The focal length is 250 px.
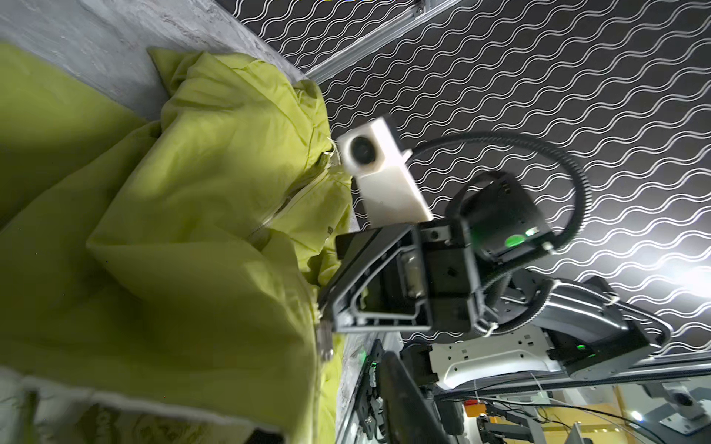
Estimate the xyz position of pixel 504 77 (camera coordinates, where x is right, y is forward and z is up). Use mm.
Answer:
(392, 626, 312)

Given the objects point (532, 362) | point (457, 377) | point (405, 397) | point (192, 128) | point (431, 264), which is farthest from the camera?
point (457, 377)

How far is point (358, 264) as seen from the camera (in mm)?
131

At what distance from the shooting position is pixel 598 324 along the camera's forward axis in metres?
0.303

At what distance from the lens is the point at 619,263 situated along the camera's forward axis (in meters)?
0.569

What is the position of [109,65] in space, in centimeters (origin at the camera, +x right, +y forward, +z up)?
(-22.7, 23.3, 12.7)

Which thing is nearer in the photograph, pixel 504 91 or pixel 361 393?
pixel 361 393

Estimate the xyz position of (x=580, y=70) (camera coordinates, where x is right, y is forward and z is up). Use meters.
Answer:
(0.539, 0.574, 0.301)

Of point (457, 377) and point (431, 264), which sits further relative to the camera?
point (457, 377)

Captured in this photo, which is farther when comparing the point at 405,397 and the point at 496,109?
the point at 496,109

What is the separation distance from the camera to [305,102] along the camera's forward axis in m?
0.434

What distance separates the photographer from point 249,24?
54.2 centimetres

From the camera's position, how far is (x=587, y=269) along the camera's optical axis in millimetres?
589

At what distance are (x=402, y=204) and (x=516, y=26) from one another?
709 mm

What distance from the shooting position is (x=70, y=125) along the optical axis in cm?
18.2

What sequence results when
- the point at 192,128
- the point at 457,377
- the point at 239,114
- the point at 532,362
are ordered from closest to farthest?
the point at 192,128 → the point at 239,114 → the point at 532,362 → the point at 457,377

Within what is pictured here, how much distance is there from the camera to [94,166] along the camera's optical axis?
177 millimetres

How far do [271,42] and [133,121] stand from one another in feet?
1.659

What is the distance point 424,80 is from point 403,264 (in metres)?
0.660

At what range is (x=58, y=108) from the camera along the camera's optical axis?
176 millimetres

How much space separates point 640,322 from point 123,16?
0.683 meters

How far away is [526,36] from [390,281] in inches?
29.38

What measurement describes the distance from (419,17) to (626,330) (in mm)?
724
